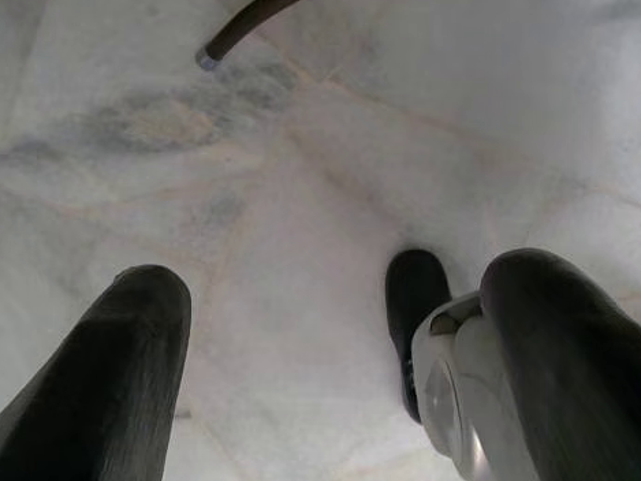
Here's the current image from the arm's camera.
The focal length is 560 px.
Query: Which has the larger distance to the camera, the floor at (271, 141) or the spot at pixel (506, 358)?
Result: the floor at (271, 141)
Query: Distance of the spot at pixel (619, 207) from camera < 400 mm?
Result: no
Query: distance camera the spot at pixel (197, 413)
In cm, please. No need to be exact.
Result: 65 cm
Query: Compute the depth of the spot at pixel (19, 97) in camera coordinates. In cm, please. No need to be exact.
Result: 66 cm
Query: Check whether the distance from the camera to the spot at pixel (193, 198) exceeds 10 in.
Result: yes
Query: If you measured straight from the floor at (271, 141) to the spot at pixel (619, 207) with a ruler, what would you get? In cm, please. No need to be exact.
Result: 39 cm
